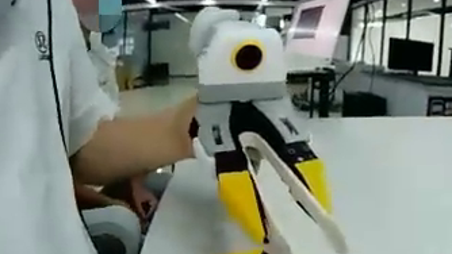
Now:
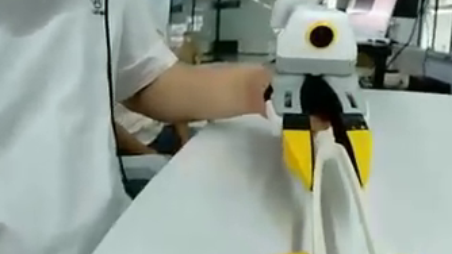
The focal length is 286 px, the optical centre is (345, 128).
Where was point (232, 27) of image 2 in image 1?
[162, 49]
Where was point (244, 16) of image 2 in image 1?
[174, 37]
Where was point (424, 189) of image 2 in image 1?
[410, 227]
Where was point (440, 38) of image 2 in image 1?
[370, 51]
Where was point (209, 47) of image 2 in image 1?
[140, 72]
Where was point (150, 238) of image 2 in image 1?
out of view
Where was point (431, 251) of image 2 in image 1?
out of view
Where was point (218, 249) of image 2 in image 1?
out of view
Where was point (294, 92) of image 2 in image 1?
moved
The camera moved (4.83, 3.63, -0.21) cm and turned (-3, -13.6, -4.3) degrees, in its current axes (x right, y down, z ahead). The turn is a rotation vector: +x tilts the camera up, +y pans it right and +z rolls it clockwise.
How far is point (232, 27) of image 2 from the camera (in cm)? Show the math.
In image 1: (162, 49)
Lens distortion: too large to triangulate
Estimated depth ≈ 481.2 cm
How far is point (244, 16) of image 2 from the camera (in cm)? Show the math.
In image 1: (174, 37)
Lens distortion: too large to triangulate
Estimated depth ≈ 479.0 cm
